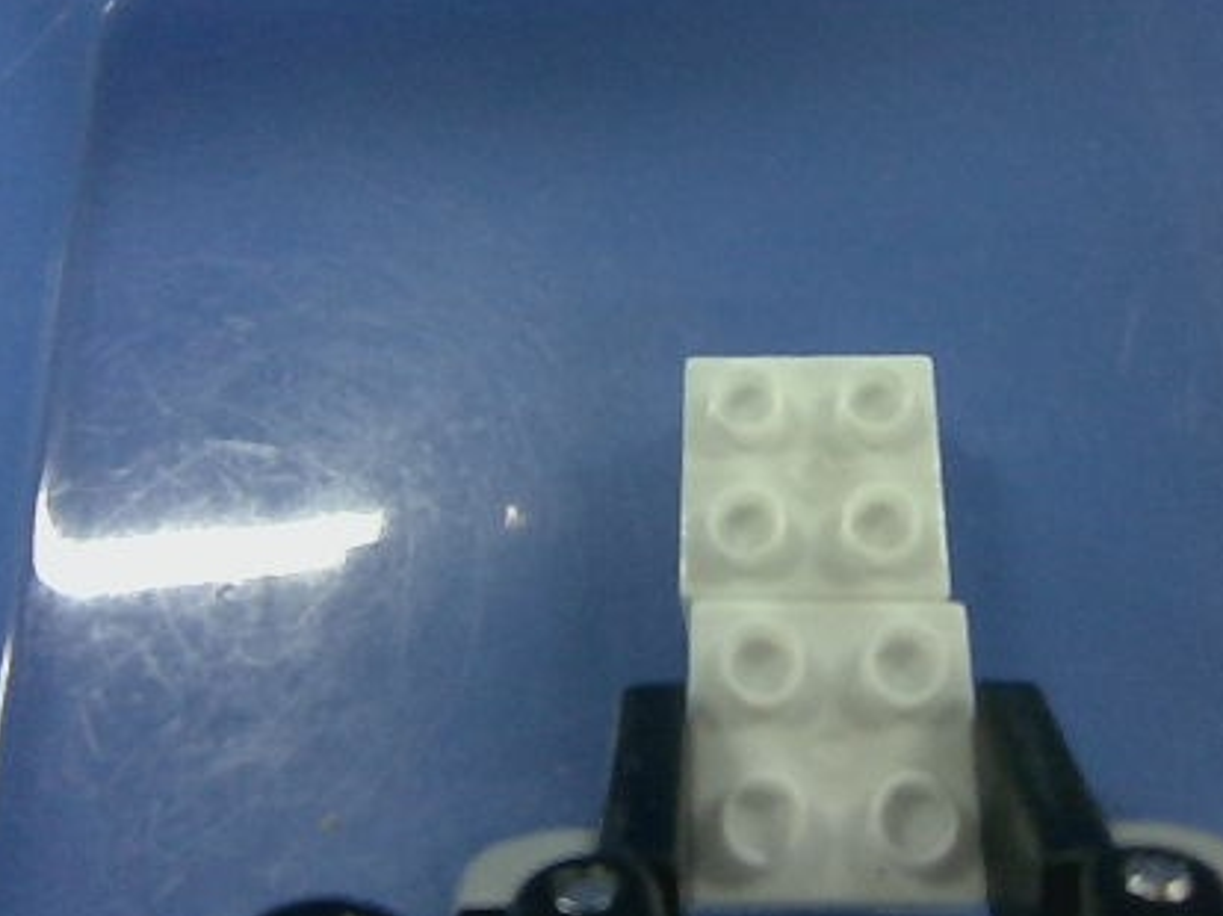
**Question:** If the image were cropped to keep only x >= width / 2, would the part of the blue tray at (x=1147, y=31) be cut out?
**Answer:** No

**Question:** Someone facing the camera is told to glance toward the blue tray at (x=1147, y=31). With 12 o'clock straight ahead, should they glance nearer 9 o'clock or 3 o'clock?
**Answer:** 9 o'clock

